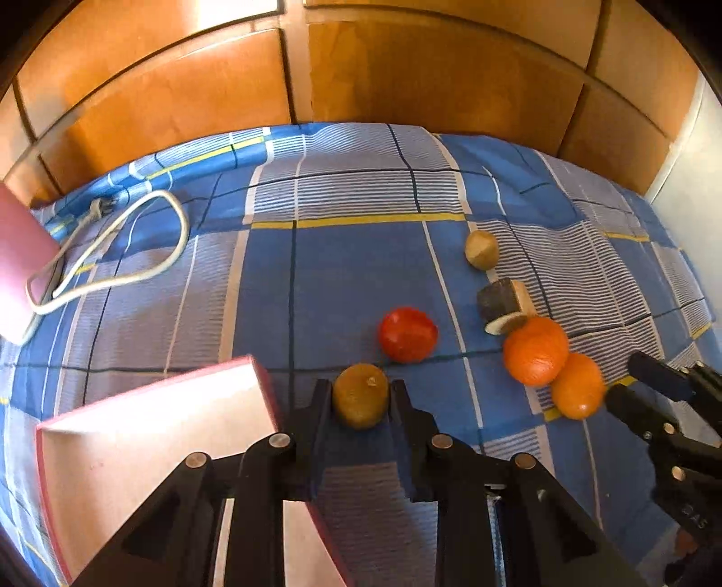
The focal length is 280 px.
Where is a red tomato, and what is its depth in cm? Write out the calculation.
Pixel: (408, 334)
Edges: (377, 335), (438, 335)
Apparent size = 438 - 377 = 61 px
True size ~ 3.1 cm
Depth = focal length * true size / apparent size = 280 * 3.1 / 61 = 14.2 cm
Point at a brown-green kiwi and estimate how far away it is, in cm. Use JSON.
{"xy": [361, 393], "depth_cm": 10.9}
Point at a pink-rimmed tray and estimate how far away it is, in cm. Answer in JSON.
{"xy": [150, 434], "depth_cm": 11.1}
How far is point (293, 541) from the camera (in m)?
0.092
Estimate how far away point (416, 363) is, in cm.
14.5
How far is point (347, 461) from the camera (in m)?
0.118
